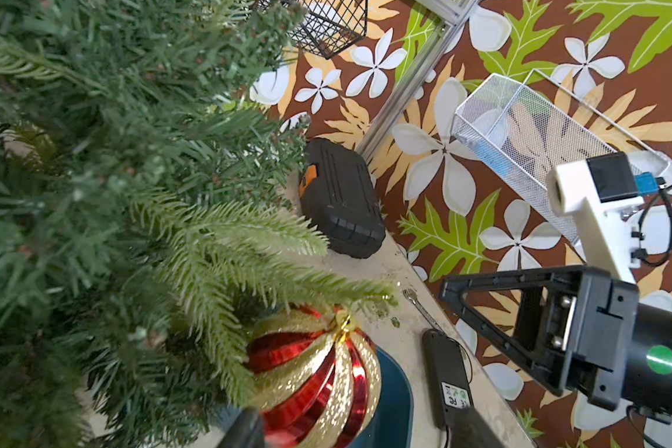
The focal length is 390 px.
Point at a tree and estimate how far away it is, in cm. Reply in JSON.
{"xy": [48, 233], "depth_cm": 11.5}
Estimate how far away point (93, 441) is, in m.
0.18
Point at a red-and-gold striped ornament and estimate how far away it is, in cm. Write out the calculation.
Location: (312, 357)
Edge pixels: (257, 388), (380, 376)
Span in pixels = sqrt((380 - 257)^2 + (388 - 376)^2) = 124 px
Physical span ≈ 6.1 cm
Distance = focal length * physical span / span in pixels = 390 * 6.1 / 124 = 19.2 cm
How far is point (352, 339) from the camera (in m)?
0.20
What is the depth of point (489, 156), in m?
0.66
